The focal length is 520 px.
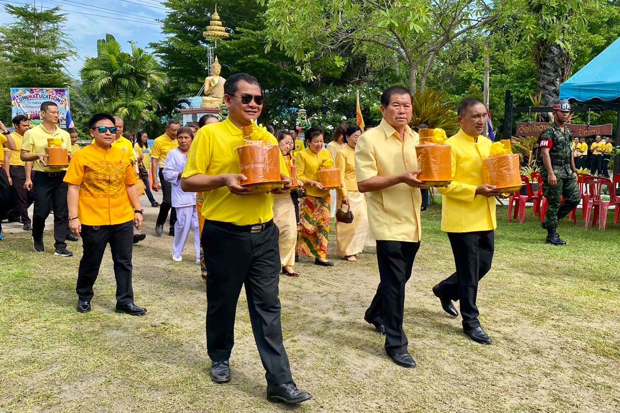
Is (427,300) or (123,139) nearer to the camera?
(427,300)

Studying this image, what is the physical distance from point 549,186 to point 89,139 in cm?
3458

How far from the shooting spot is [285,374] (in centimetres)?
311

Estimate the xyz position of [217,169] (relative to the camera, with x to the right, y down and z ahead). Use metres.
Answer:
(-0.56, -0.23, 3.19)

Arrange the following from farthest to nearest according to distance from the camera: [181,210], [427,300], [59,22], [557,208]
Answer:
[59,22] > [557,208] > [181,210] > [427,300]

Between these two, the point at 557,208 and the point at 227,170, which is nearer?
the point at 227,170

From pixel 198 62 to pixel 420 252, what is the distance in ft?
92.5

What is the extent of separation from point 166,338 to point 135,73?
3310 centimetres

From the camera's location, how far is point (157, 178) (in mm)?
9719

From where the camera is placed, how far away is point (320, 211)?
7.07 m

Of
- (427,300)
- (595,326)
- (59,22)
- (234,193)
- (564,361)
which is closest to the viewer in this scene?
(234,193)

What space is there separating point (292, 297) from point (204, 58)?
2910cm

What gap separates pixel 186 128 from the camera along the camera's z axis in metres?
6.83

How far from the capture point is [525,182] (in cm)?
1073

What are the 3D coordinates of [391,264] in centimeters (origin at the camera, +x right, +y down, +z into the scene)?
(58, 41, 372)

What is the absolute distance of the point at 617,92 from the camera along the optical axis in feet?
29.2

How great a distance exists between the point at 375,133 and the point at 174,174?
11.4ft

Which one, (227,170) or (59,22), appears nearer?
(227,170)

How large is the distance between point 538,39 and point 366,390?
1343 cm

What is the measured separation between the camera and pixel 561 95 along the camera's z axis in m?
9.67

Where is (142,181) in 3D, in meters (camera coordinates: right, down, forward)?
(-3.32, -0.49, 10.30)

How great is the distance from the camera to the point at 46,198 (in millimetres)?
7141

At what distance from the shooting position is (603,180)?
8.80m
